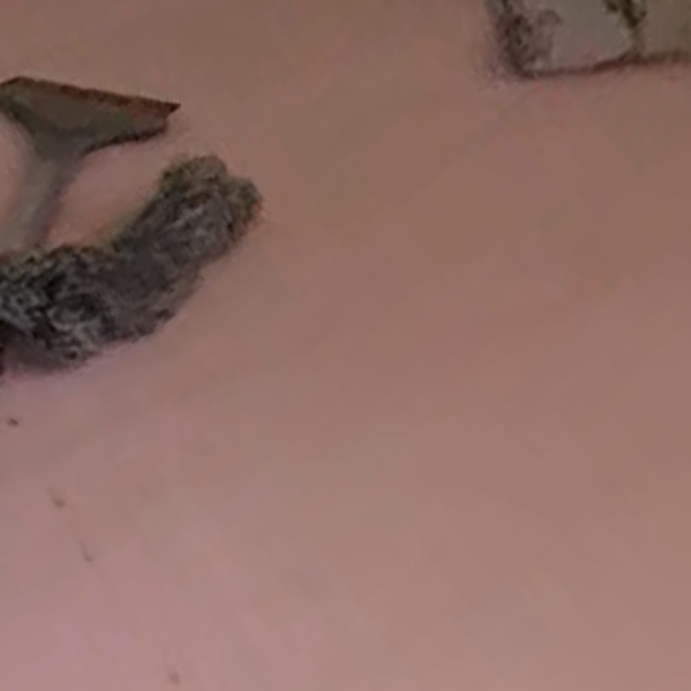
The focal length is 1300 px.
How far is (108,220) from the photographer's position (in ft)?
2.161

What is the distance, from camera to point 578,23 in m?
0.752

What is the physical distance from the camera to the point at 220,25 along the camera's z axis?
839mm

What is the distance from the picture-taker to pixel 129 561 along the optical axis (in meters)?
0.538

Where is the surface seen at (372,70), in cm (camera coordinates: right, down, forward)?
(1.4, -16.2, 78.4)

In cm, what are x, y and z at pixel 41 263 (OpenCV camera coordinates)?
(-14.1, -3.8, 59.2)

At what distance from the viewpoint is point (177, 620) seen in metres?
0.524

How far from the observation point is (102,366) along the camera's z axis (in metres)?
0.599

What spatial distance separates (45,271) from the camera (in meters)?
0.592

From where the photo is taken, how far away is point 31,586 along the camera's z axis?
0.530m

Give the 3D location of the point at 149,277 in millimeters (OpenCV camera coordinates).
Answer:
(-95, -33, 619)

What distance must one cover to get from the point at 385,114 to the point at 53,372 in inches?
11.02

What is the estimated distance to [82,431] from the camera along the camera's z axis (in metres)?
0.578
